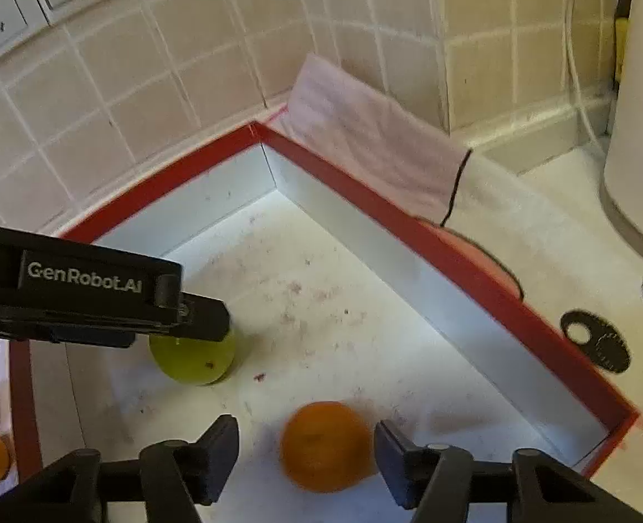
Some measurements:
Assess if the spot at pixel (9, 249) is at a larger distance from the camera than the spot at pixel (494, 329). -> no
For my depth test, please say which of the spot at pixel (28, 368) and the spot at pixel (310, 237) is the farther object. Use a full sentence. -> In terms of distance to the camera, between the spot at pixel (28, 368) and the spot at pixel (310, 237) the larger belongs to the spot at pixel (310, 237).
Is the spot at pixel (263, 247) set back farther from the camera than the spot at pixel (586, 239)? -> yes
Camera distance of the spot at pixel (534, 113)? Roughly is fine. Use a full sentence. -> The spot at pixel (534, 113) sits 33 centimeters from the camera.
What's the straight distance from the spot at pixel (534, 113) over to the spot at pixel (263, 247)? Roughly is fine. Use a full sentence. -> The Euclidean distance from the spot at pixel (534, 113) to the spot at pixel (263, 247) measures 27 centimeters.
